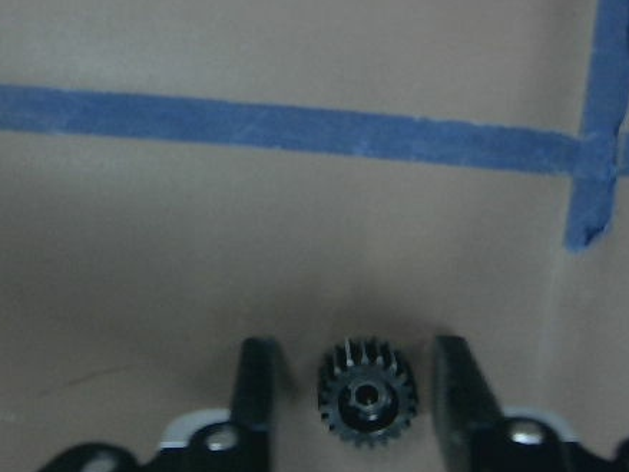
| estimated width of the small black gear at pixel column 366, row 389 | 2.2 centimeters |
